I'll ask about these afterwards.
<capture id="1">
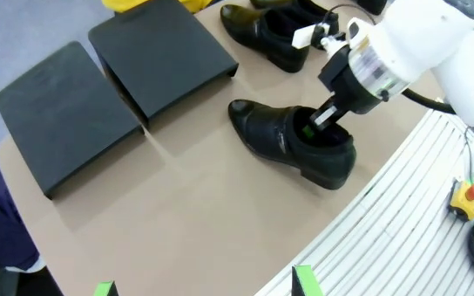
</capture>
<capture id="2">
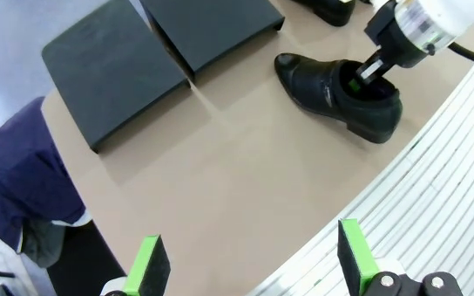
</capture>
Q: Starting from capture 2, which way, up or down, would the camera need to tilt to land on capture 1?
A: up
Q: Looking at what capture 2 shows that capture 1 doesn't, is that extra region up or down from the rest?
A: down
